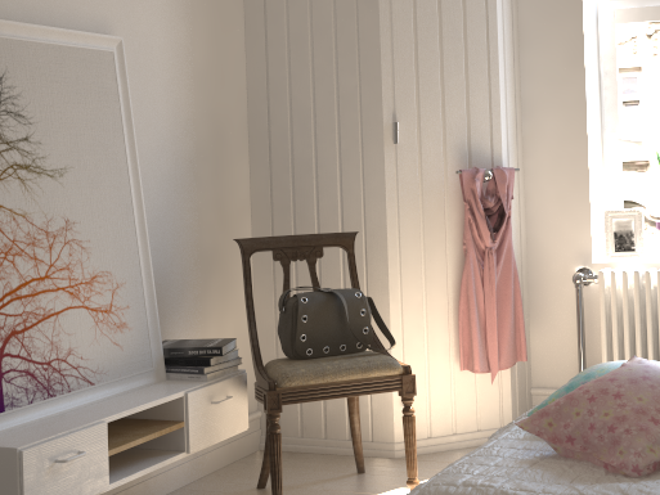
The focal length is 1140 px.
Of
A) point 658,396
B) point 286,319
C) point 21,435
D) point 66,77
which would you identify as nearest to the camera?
point 658,396

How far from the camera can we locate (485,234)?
450 cm

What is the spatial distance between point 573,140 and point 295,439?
1.68m

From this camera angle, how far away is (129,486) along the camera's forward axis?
402 centimetres

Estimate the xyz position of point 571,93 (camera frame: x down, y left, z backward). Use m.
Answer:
(-0.65, -1.02, -4.72)

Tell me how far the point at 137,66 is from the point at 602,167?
6.88ft

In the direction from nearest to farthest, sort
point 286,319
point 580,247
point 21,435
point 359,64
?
point 21,435 → point 286,319 → point 359,64 → point 580,247

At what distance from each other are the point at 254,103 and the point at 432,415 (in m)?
1.45

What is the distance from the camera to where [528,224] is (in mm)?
4855

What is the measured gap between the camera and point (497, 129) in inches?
180

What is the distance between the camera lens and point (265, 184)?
15.4 feet

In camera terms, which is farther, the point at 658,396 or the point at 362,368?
the point at 362,368

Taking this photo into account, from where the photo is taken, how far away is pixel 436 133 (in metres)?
4.49

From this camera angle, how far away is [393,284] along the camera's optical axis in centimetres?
447

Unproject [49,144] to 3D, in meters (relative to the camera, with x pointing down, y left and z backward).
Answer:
(-0.32, 0.85, -3.56)

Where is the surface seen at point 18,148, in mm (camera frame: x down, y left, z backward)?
(-295, 907, -3438)

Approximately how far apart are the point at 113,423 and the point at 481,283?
5.06ft

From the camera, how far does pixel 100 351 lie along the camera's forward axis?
367 centimetres

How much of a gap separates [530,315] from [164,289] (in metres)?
1.62

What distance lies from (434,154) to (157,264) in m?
1.15

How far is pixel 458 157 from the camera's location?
4.53m

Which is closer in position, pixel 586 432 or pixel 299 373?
pixel 586 432

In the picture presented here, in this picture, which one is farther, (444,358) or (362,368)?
(444,358)
